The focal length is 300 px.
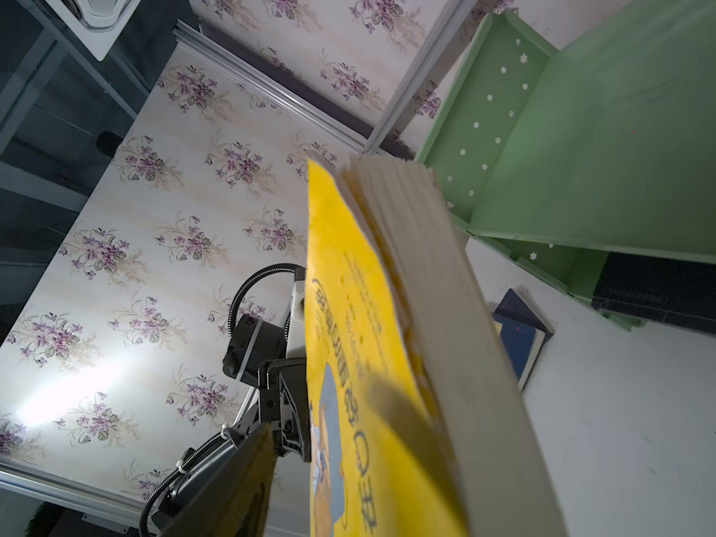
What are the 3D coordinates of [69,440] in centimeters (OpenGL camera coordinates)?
(-67.4, -37.6, -70.5)

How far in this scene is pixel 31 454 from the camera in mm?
685

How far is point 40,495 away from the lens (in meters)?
0.667

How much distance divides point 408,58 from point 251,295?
0.648m

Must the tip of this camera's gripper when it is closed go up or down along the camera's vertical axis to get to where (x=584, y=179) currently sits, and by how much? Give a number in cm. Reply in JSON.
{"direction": "up", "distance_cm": 10.8}

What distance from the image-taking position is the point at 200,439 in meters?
0.777

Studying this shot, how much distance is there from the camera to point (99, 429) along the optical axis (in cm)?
72.2

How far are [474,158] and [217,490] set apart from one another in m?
0.343

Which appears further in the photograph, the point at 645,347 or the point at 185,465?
the point at 185,465

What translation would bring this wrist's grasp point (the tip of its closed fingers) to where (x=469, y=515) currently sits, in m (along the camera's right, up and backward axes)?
(0.021, 0.008, 0.040)

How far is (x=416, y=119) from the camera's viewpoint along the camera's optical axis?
775mm

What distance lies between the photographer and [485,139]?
32.6 centimetres

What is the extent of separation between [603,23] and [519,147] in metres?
0.108

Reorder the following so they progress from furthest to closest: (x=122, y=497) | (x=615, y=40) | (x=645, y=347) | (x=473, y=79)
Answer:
(x=122, y=497) > (x=645, y=347) > (x=473, y=79) > (x=615, y=40)

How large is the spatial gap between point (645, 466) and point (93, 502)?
40.67 inches

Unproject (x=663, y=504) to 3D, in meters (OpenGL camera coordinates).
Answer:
(0.304, -0.220, -0.303)

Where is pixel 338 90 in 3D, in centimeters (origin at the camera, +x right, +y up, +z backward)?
(-5.1, 45.1, -81.3)

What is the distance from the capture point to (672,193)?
152 millimetres

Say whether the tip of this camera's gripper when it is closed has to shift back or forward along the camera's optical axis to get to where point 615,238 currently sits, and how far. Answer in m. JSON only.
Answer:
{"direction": "forward", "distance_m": 0.076}

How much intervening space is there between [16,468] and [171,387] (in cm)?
32.7

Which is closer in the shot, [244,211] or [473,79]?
[473,79]

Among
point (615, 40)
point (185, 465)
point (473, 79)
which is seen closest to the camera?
point (615, 40)

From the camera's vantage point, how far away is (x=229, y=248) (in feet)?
2.653

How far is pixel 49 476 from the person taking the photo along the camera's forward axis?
2.266ft

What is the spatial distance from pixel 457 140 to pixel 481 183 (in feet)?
0.171

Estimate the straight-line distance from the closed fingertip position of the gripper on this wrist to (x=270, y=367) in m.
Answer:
0.203
